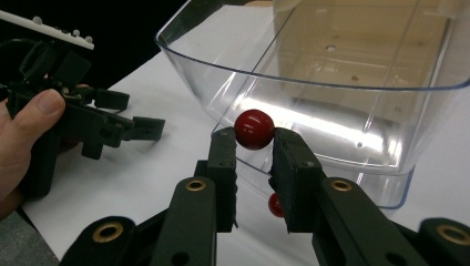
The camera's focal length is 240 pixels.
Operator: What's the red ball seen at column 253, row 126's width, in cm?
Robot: 1.9 centimetres
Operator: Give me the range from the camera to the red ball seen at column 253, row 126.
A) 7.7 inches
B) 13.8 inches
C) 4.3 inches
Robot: C) 4.3 inches
